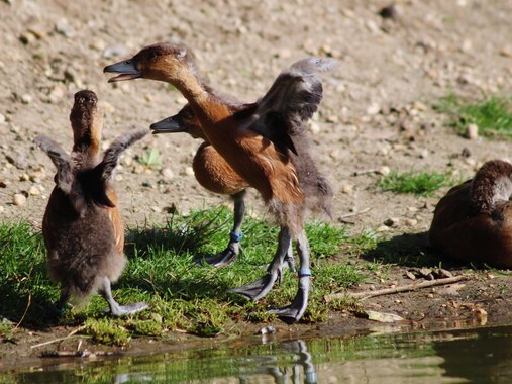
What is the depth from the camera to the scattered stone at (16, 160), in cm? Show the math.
Edges: (6, 153), (27, 167)
True span across the line of sight ≈ 23.2 cm
Span in the image = √((27 − 6)² + (167 − 153)²) = 25 px
Focal length ≈ 2000 px
Depth = focal length × true span ÷ span in the image = 2000 × 23.2 ÷ 25 = 1856.0 cm
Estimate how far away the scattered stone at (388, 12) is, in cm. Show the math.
Edges: (377, 12), (397, 12)
True span across the line of sight ≈ 28.5 cm
Span in the image = 397 − 377 = 20 px
Depth = focal length × true span ÷ span in the image = 2000 × 28.5 ÷ 20 = 2850.0 cm
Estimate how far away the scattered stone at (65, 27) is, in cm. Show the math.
Edges: (58, 19), (71, 37)
True span across the line of sight ≈ 26.5 cm
Span in the image = √((71 − 58)² + (37 − 19)²) = 22 px
Depth = focal length × true span ÷ span in the image = 2000 × 26.5 ÷ 22 = 2409.1 cm
